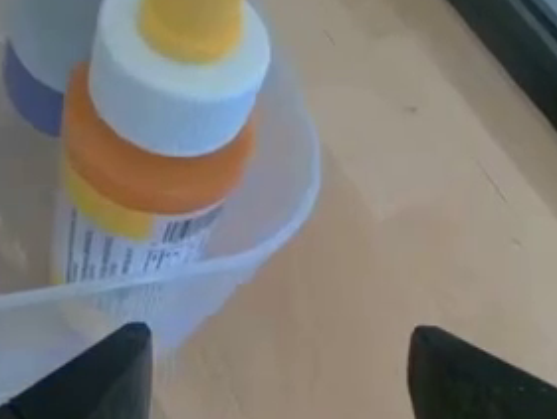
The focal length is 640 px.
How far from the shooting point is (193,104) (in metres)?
0.112

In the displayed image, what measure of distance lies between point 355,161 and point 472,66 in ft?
0.266

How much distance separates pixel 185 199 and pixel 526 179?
0.169 metres

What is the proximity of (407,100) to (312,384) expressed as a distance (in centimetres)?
12.2

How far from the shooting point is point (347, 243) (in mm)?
211

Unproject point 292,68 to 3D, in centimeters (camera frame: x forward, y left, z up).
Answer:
(24.4, -0.4, 5.2)

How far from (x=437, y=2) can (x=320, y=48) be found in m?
0.069

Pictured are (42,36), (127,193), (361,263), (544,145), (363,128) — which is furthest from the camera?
(544,145)

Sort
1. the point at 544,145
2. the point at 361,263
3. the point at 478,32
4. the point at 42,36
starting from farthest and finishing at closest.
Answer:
the point at 478,32, the point at 544,145, the point at 361,263, the point at 42,36

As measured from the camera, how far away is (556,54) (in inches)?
10.71

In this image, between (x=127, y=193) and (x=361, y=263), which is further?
(x=361, y=263)

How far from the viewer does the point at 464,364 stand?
0.299ft

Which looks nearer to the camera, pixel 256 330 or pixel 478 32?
pixel 256 330

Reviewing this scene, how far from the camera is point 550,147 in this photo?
265 millimetres

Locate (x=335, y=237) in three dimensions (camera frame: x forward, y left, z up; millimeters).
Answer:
(211, -18, -9)

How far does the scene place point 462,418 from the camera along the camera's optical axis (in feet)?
0.292

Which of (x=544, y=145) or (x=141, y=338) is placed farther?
(x=544, y=145)

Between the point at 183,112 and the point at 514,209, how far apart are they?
16.5cm

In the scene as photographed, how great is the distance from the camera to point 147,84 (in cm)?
11.0

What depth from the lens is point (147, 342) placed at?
10.0cm

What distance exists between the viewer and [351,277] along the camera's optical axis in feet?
0.670

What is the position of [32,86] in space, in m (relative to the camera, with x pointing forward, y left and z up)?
(0.178, 0.069, 0.034)

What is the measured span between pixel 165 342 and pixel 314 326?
46 mm
